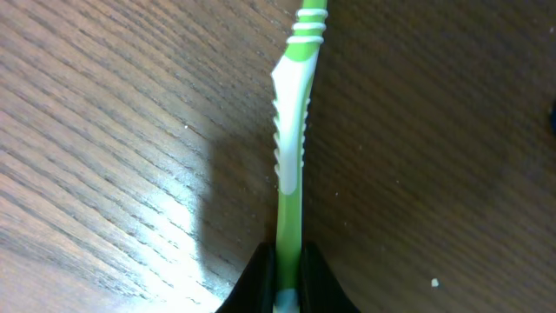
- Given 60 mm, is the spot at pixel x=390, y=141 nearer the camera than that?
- No
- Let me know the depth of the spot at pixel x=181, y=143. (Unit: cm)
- The camera is 9.1 cm from the spot at pixel x=181, y=143.
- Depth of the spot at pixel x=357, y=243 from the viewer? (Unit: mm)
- Around 97 mm.
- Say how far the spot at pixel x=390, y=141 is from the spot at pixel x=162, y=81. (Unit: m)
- It's about 0.074 m.
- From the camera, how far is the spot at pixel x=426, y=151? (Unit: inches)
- About 3.6 in.
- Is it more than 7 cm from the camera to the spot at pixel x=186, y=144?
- Yes
